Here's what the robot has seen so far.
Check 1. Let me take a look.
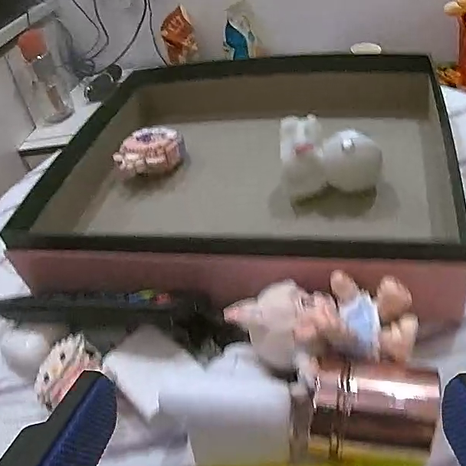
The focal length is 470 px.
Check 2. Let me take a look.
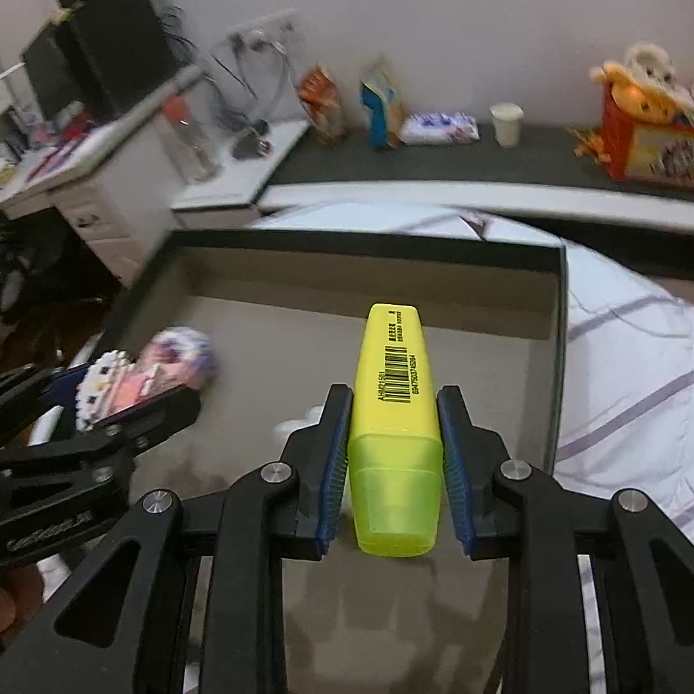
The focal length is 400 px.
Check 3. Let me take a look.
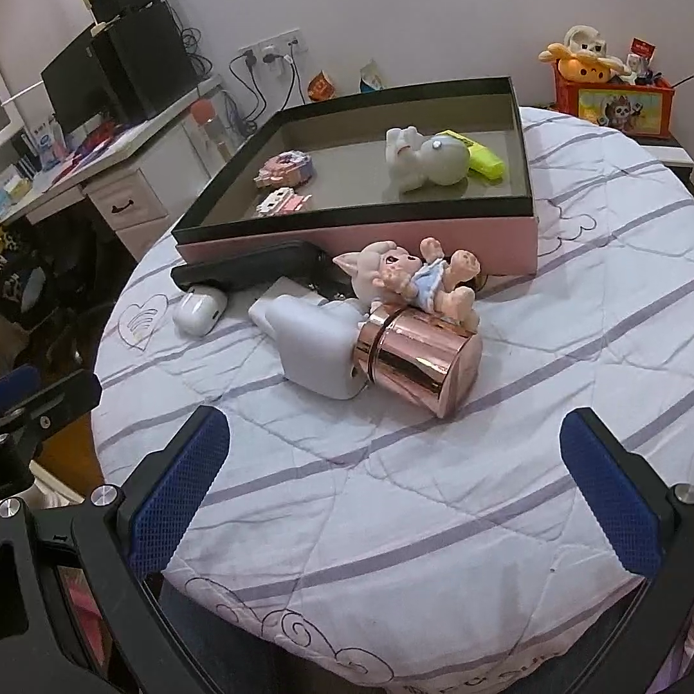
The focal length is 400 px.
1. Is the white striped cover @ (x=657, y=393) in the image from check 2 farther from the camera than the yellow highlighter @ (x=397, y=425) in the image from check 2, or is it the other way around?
The farther one is the white striped cover.
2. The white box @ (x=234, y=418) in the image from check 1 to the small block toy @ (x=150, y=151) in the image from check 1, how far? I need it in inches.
About 9.6in, straight-line.
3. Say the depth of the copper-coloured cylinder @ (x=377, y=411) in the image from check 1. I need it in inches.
About 7.1in from the camera.
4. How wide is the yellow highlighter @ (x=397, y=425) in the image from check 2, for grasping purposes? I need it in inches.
My estimate is 0.9in.
